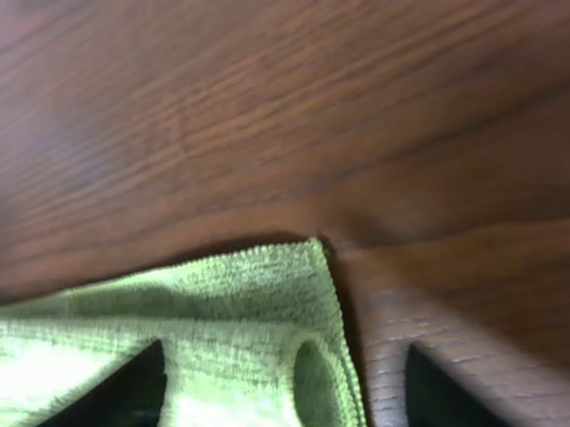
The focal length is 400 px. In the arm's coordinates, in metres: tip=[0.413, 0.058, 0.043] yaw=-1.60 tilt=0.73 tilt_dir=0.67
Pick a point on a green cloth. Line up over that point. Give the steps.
Green cloth: pixel (240, 309)
Where the gripper would land: (357, 335)
Gap right in the picture ~ -0.049 m
Gap up in the picture ~ 0.006 m
Picture right, in the arm's axes = (cos(yaw), sin(yaw)) = (cos(-1.60), sin(-1.60)) = (-0.029, -1.000)
Picture up, in the arm's axes = (-sin(yaw), cos(yaw)) = (1.000, -0.029)
Move = gap right * picture right + gap up * picture up = -0.049 * (-0.029, -1.000) + 0.006 * (1.000, -0.029) = (0.007, 0.049) m
Goal = tip + move = (0.413, 0.058) + (0.007, 0.049) = (0.420, 0.107) m
Distance to move = sqrt(0.007**2 + 0.049**2) = 0.049 m
Lined up already (within 0.02 m)? 0.049 >= 0.02, so no
